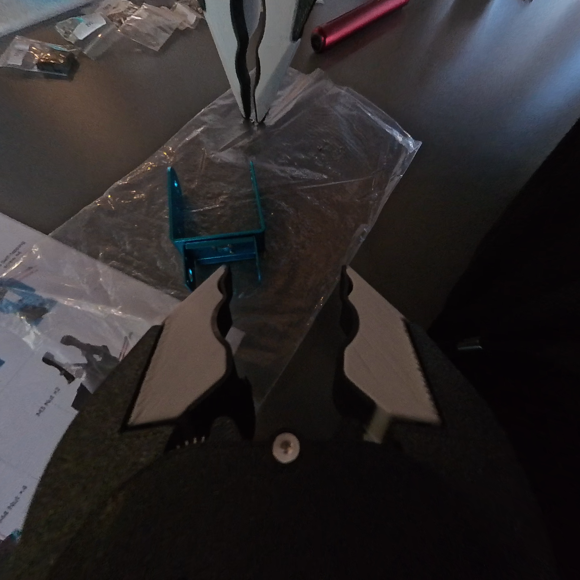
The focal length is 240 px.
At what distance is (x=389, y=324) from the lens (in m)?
0.090

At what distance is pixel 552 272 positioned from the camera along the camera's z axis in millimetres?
131

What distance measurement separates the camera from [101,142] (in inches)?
7.57

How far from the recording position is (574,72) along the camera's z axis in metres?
0.286

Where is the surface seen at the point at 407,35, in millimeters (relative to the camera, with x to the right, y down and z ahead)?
(136, -295, 282)

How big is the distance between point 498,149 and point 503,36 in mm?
207

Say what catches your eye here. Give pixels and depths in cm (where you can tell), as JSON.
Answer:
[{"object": "blue U-shaped metal bracket", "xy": [216, 238], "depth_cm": 14.7}, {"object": "clear plastic bag", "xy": [314, 194]}, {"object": "red cylinder", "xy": [354, 25], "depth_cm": 25.9}]

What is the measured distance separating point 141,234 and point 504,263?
0.246 meters

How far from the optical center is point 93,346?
0.464 ft

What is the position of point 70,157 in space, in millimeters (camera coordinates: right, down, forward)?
(-166, -101, 185)

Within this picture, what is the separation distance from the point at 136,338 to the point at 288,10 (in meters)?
0.216

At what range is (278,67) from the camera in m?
0.171

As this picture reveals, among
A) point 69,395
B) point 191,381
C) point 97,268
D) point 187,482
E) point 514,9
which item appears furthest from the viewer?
point 514,9

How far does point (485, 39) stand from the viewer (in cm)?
29.5

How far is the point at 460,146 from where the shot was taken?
227 mm

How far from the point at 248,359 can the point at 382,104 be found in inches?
10.51

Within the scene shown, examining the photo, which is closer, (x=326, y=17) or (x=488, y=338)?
(x=488, y=338)

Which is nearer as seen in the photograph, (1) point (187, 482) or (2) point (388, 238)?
(1) point (187, 482)
